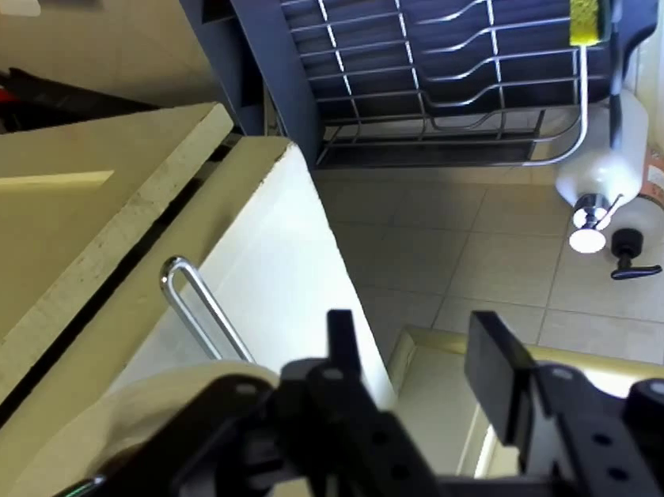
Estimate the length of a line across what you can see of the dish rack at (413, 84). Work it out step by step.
True size ~ 37.9 cm
Edge pixels: (221, 83), (620, 83)
Apparent size = 620 - 221 = 399 px
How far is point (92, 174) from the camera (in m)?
0.39
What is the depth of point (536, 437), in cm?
11.9
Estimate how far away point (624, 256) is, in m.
0.57
